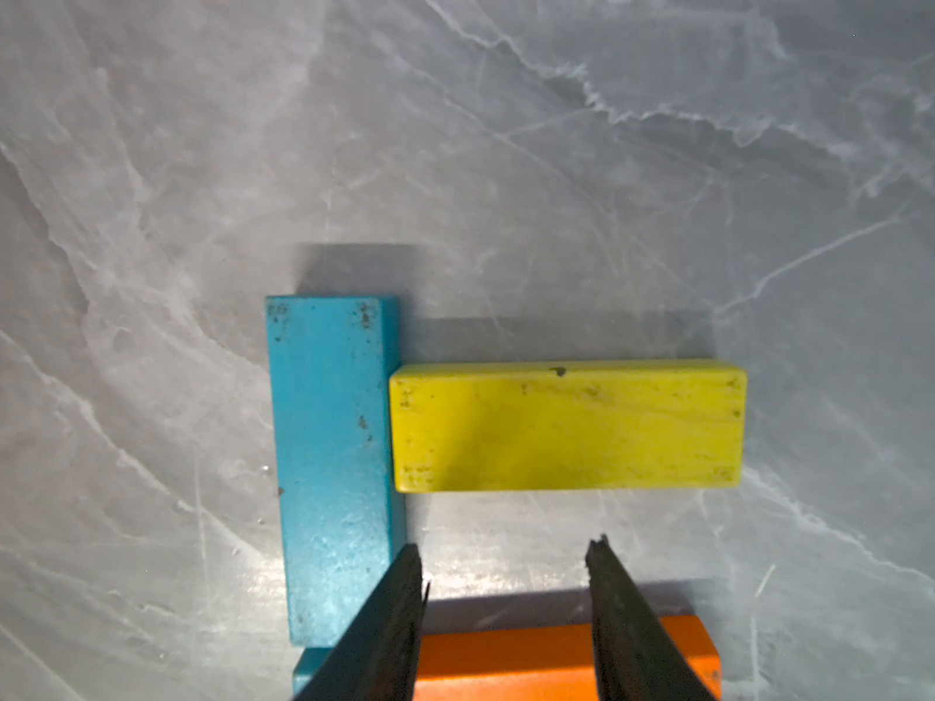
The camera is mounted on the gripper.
| depth of the yellow bar at column 567, row 428 (metres) | 0.100 |
| horizontal and vertical end effector correction for the yellow bar at column 567, row 428 (metres; positive means left and up) | -0.015, 0.025 |
